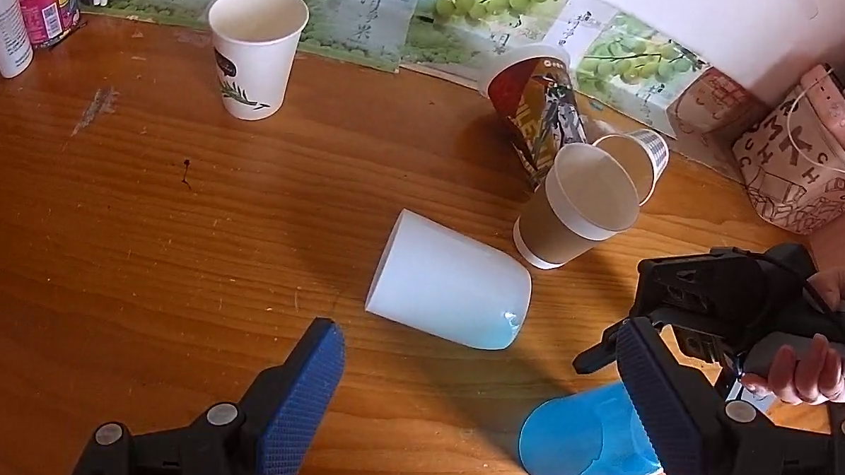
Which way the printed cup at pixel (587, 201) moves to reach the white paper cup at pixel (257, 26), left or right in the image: left.
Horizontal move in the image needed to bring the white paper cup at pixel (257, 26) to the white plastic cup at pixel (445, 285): right.
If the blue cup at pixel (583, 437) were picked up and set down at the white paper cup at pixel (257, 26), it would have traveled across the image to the left.
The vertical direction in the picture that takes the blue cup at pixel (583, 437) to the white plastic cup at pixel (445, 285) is up.
